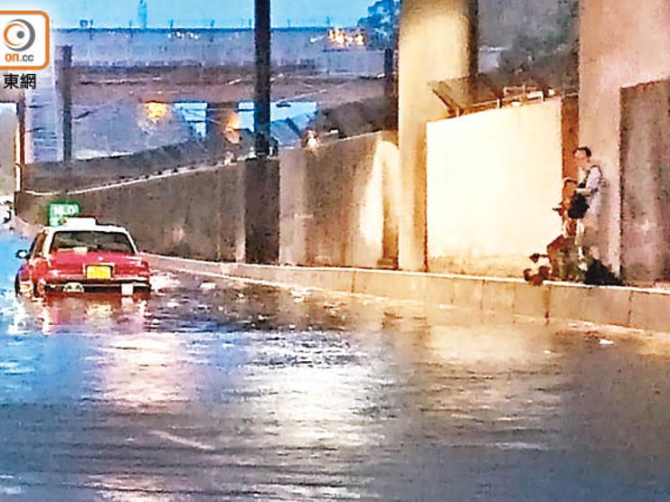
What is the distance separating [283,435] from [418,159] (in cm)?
2122

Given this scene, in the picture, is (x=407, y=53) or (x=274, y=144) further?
(x=274, y=144)

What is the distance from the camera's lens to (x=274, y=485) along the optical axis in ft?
25.1

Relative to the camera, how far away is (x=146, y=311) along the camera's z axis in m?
23.4

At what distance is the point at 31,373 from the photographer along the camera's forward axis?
13483mm

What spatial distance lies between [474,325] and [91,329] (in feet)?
15.6

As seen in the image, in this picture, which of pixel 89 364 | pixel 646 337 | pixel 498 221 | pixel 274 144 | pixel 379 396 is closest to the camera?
pixel 379 396

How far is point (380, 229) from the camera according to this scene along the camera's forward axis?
32.7 meters

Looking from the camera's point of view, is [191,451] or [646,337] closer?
[191,451]

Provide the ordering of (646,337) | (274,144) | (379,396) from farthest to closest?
1. (274,144)
2. (646,337)
3. (379,396)

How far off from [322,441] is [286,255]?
102ft

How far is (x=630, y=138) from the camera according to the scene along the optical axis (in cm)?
2042

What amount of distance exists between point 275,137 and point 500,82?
1933 cm

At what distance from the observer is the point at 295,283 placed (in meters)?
35.0

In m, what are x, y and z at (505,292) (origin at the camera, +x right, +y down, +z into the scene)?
(2.43, 0.58, 22.68)

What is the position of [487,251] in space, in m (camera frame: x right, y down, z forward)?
(2.54, 0.01, 26.56)

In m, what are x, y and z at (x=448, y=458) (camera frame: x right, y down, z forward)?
(0.61, 1.12, 8.59)

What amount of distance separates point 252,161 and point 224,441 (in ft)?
117

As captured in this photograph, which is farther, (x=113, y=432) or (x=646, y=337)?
(x=646, y=337)

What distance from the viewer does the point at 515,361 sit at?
14.6m

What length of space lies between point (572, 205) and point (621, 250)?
86 centimetres

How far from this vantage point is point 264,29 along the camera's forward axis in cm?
4565

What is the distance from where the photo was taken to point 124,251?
27987 millimetres
